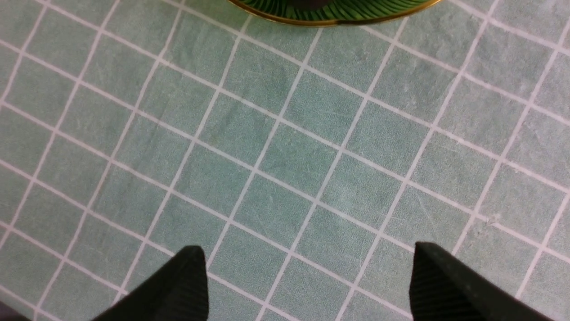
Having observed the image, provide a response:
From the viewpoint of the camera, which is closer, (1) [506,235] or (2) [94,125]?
(1) [506,235]

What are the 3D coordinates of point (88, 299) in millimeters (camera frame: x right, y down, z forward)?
(-144, 102, 302)

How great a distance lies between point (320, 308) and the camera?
11.11 inches

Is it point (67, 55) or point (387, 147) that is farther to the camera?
point (67, 55)

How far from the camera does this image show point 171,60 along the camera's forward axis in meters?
0.30

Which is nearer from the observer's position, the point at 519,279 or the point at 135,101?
the point at 519,279

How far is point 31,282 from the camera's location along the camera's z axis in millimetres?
307

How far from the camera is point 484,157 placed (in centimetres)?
27.4

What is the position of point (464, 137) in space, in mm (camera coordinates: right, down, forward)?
(121, -15, 275)

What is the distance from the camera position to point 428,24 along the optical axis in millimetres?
279

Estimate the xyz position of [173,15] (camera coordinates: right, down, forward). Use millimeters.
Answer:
(-79, -103, 297)

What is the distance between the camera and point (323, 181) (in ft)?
0.93

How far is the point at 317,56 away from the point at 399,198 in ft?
0.37

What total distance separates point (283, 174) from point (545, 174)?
0.17 m

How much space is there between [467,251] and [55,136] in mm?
305

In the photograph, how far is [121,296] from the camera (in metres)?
0.30

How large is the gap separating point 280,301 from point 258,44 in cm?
18.1

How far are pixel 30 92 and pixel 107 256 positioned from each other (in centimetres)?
13.5

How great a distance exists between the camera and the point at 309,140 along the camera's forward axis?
0.939ft

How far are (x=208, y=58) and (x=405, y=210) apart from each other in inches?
6.86

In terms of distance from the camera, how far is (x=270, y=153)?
289 millimetres
